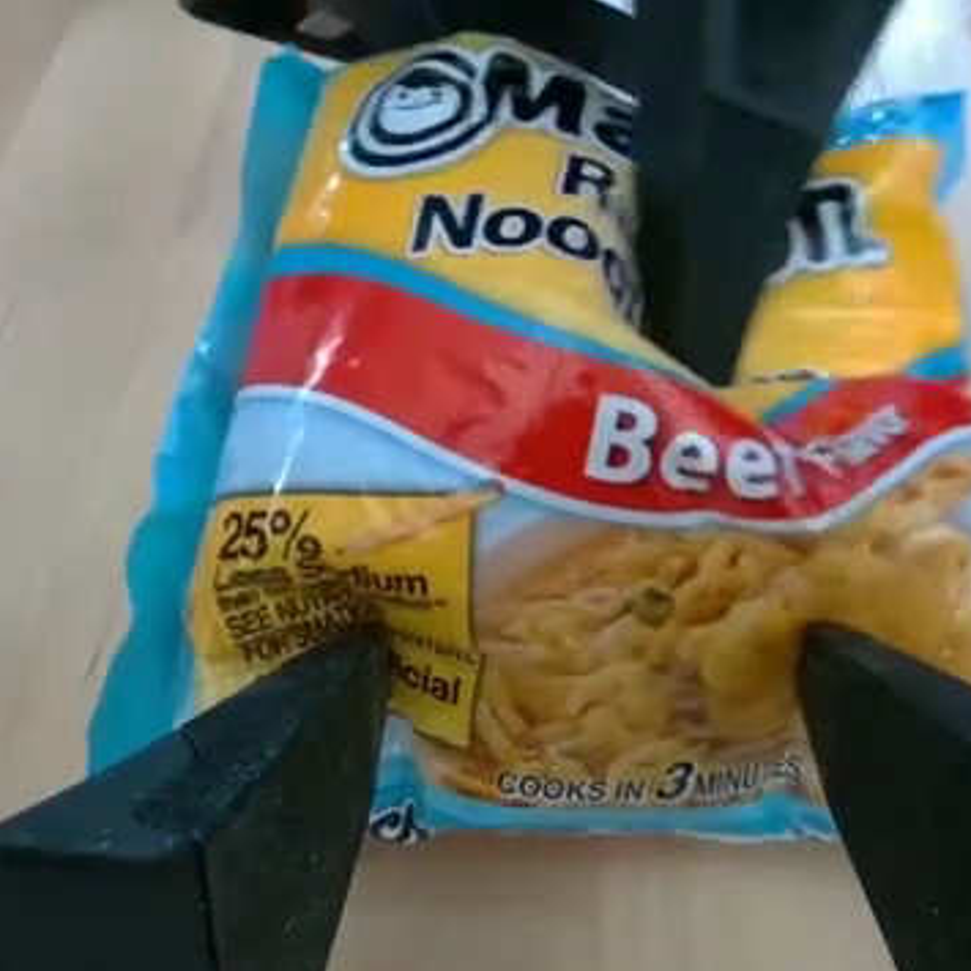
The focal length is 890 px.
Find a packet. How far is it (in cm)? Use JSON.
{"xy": [594, 521], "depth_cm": 9.8}
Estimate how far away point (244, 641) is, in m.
0.10
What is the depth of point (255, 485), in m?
0.10
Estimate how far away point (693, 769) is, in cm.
11.1
